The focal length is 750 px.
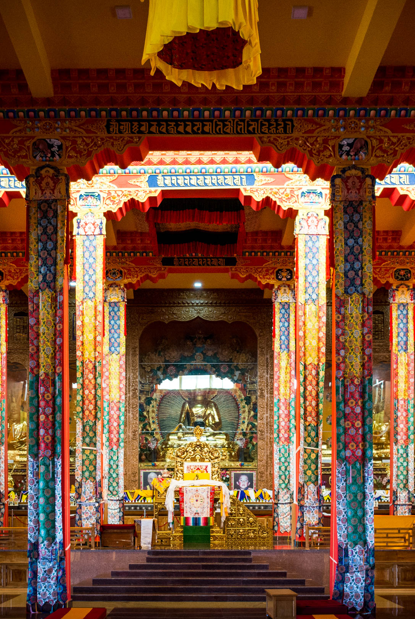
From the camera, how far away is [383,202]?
13928 millimetres

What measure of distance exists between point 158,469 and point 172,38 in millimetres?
16262

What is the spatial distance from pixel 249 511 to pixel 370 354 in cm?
516

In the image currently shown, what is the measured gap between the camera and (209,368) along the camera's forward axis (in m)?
20.8

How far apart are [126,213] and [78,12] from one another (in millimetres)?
6720

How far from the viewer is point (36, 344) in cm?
838

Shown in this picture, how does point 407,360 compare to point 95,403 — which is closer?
point 95,403

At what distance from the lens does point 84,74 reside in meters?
8.47

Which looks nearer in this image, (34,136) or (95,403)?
(34,136)

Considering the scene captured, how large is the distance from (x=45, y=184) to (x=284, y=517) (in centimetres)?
963

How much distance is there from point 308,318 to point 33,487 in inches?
214

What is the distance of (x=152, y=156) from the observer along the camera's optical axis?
11.4 meters

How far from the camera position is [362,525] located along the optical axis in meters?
8.07

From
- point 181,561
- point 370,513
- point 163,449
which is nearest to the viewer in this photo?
point 370,513

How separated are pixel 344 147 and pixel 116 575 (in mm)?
6565

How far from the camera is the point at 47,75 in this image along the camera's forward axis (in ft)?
26.6

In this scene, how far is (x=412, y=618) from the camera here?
26.9 ft

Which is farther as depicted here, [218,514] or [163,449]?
[163,449]

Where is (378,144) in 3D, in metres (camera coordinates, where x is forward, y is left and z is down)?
(8.63, -1.96, -1.90)

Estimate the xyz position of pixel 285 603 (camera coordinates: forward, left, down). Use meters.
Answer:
(7.82, -0.80, 3.05)

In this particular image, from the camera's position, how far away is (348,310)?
8.45 meters

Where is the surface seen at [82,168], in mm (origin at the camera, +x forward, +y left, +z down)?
(8719, 1455, -1640)

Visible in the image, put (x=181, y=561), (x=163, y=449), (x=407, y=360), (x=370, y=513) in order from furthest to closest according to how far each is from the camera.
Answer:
1. (x=163, y=449)
2. (x=407, y=360)
3. (x=181, y=561)
4. (x=370, y=513)
